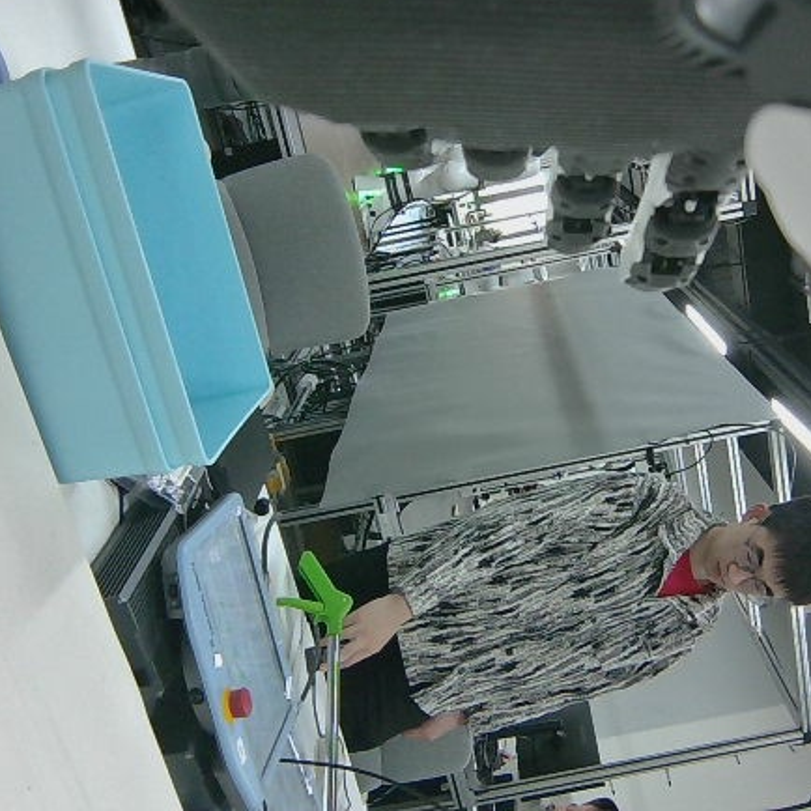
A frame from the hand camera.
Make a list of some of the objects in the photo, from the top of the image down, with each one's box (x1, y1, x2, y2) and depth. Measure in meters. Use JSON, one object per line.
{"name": "grey office chair", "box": [219, 155, 370, 357], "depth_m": 1.859}
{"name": "green clamp", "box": [277, 551, 353, 635], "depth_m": 1.411}
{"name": "red emergency stop button", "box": [224, 688, 252, 719], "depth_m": 0.883}

